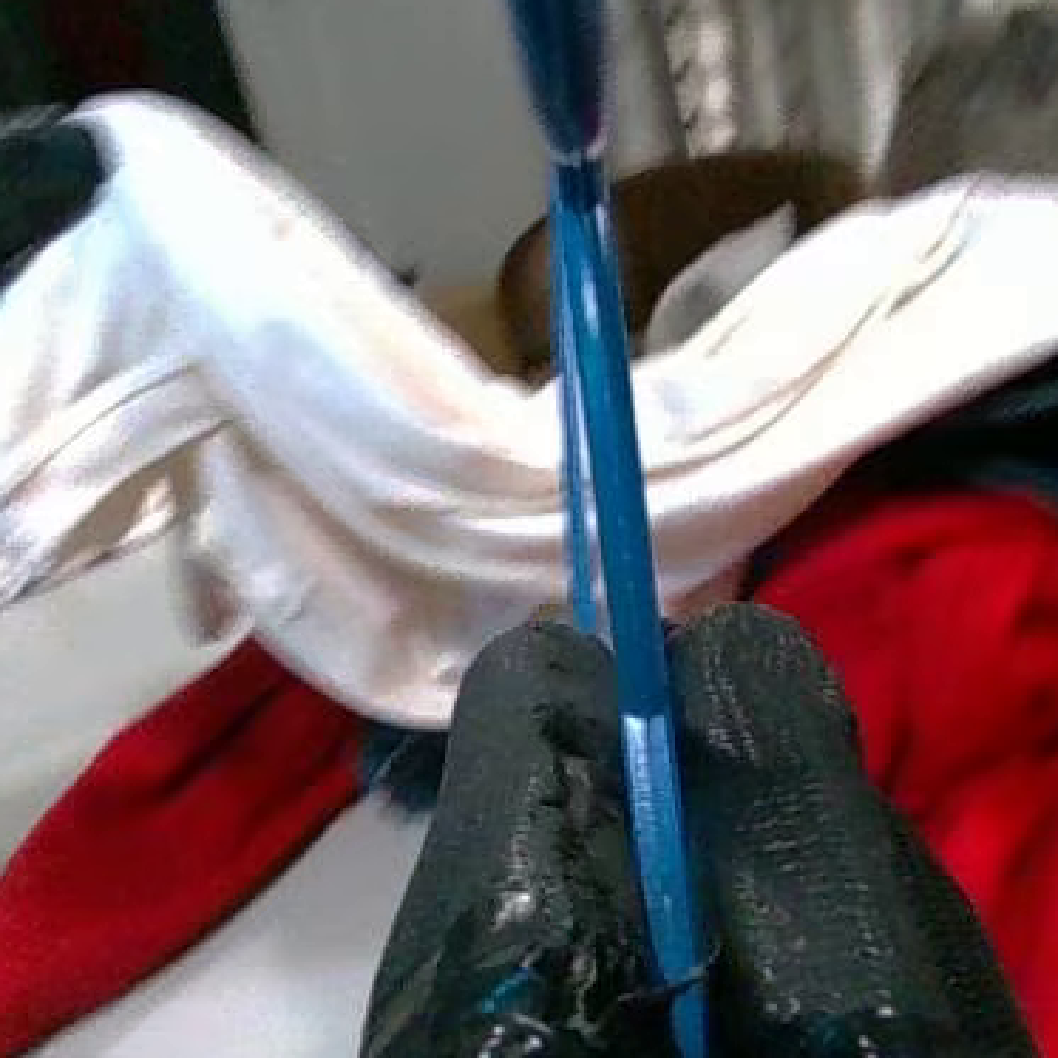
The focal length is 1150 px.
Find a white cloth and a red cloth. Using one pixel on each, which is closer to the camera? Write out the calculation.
White cloth: pixel (205, 327), depth ≈ 30.3 cm
Red cloth: pixel (222, 781), depth ≈ 38.5 cm
Depths: 30.3 < 38.5
Closer to the camera: white cloth
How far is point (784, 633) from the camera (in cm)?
8.8
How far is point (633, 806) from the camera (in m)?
0.07
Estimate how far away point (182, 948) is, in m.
0.37
